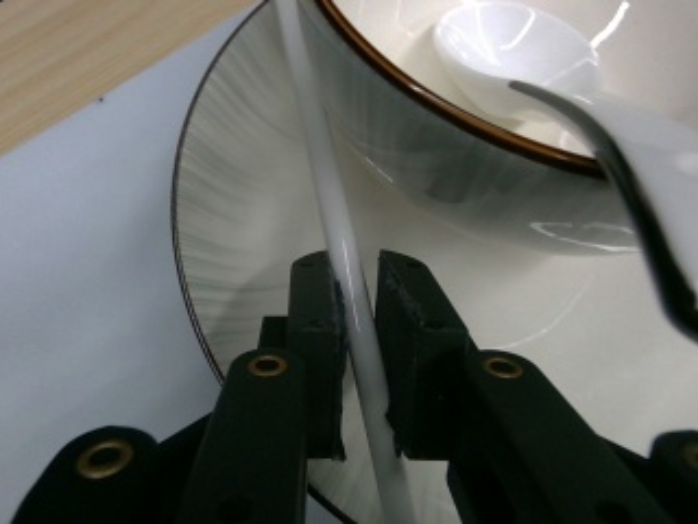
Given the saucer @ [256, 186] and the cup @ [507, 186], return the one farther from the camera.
saucer
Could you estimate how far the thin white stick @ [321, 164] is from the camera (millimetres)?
104
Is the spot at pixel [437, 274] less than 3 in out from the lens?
No
